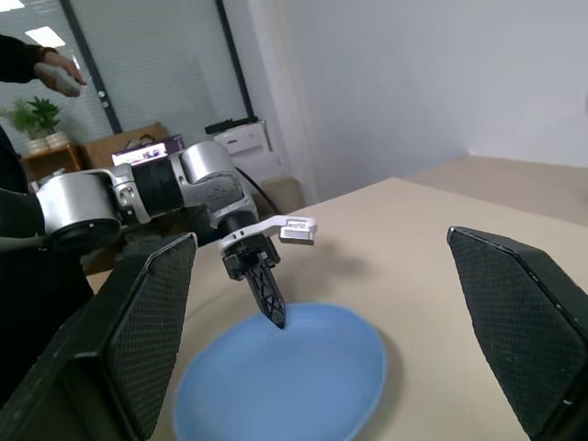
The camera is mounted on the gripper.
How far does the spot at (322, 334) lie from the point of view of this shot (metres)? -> 0.372 metres.
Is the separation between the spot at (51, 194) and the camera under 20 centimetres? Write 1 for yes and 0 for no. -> 0
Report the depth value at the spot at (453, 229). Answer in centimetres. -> 10.0 centimetres.
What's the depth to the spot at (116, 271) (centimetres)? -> 7.2 centimetres.
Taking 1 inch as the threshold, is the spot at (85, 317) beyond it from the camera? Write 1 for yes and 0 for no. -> 1
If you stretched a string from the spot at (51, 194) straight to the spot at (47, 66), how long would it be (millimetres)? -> 502 millimetres.
